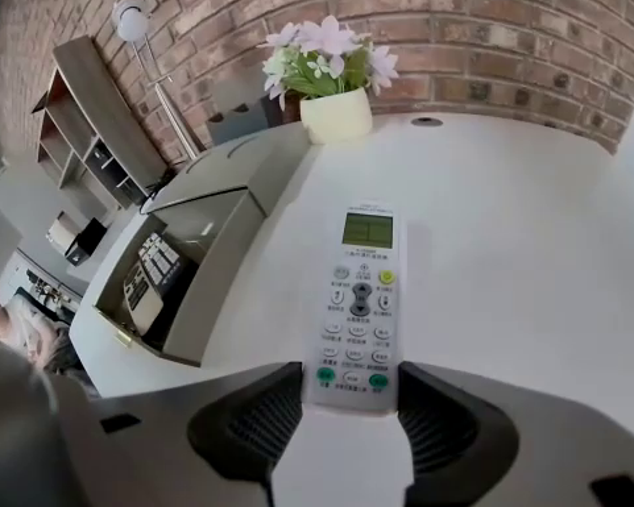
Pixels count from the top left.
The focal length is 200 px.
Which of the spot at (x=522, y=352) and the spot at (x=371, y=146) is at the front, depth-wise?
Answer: the spot at (x=522, y=352)
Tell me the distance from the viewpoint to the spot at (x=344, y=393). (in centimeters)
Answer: 8.4 cm
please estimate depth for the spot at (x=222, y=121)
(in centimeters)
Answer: 36.4 cm
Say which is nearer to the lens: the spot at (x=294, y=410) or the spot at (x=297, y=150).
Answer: the spot at (x=294, y=410)
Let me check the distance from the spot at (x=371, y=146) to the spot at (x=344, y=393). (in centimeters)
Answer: 32.0 cm
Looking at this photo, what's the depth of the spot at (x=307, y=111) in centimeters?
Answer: 30.3 cm
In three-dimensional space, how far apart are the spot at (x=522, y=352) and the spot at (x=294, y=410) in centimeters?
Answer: 15.2 cm
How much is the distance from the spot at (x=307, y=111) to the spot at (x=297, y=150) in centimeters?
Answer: 8.0 cm
